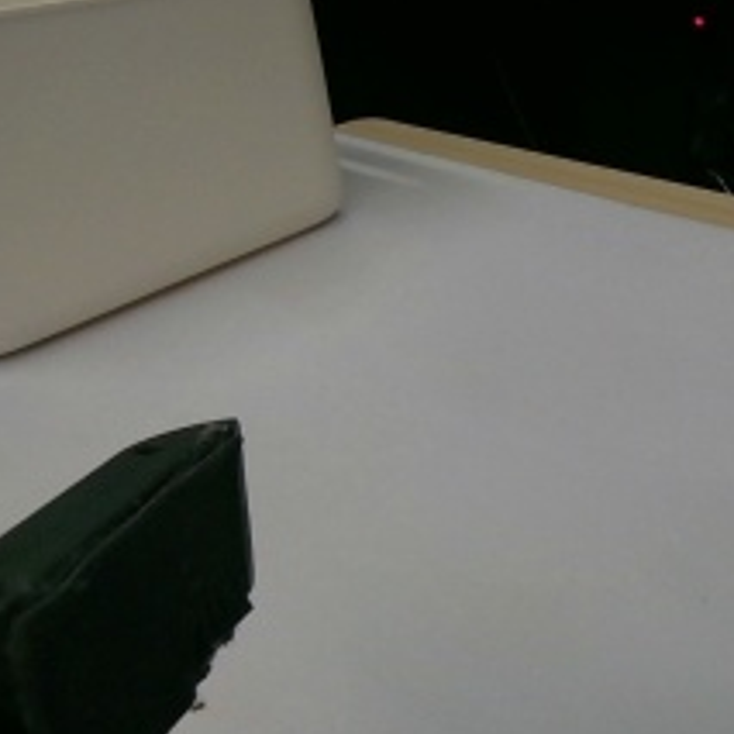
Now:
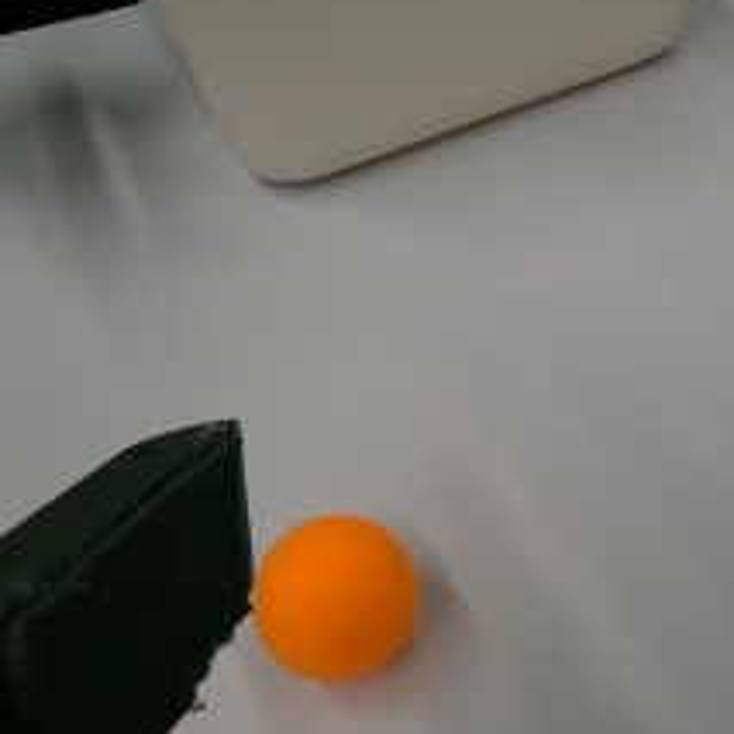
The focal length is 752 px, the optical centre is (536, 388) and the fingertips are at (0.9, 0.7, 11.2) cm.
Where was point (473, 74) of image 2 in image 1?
[152, 246]
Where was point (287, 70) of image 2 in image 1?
out of view
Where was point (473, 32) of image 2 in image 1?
[144, 212]
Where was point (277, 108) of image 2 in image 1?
out of view
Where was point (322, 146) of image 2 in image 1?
[12, 319]
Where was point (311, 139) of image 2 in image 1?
[1, 313]
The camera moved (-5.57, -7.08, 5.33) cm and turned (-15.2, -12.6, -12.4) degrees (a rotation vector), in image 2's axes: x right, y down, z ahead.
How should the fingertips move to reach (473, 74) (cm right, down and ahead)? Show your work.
In image 1: (152, 246)
Lens distortion: small
Without the rotation = (152, 246) rotated by (15.2, 12.6, 12.4) degrees = (375, -21)
Parallax in x = 375 - 473 = -98 px
Pixels from centre = 375 - 536 = -161 px
Depth = (focal length × move right - pixels from centre × move ahead) / parallax = (752 × (-5.57) - (-161) × 5.33) / (-98) = (-4188.64 - (-858.13)) / (-98) = -3330.51 / (-98) = 34.0 cm
Right of the camera = (x - centre x) × depth / focal length = (473 - 536) × 34.0 / 752 = -2.8 cm
Down from the camera = (y - centre y) × depth / focal length = (74 - 388) × 34.0 / 752 = -14.2 cm
From the fingertips = (right, down, depth) - fingertips = (-2.8, -14.2, 34.0) - (0.9, 0.7, 11.2) = (-3.7, -14.9, 22.8) cm
Would closing now pinch that exact spot? no
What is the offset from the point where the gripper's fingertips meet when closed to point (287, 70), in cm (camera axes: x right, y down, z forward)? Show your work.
In image 1: out of view, so can't triangulate
Estimated depth ≈ 29.2 cm
Right of the camera ≈ -9.7 cm
Down from the camera ≈ -12.5 cm
From the fingertips = (right, down, depth) - fingertips = (-9.7, -12.5, 29.2) - (0.9, 0.7, 11.2) = (-10.6, -13.2, 18.0) cm
Would closing now pinch that exact spot? no
